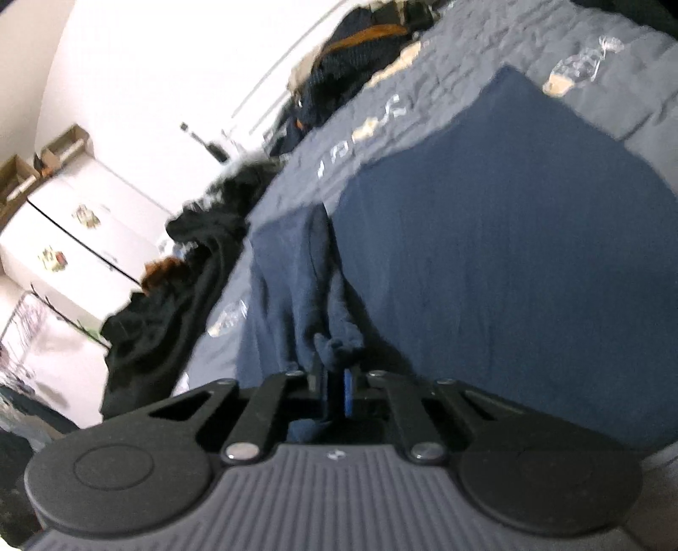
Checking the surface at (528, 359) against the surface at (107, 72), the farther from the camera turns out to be the surface at (107, 72).
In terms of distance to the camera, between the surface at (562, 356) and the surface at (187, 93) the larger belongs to the surface at (187, 93).
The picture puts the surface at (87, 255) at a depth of 1.74 m.
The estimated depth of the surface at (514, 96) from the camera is 0.19 m.
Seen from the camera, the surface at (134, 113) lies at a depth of 1.75 m.
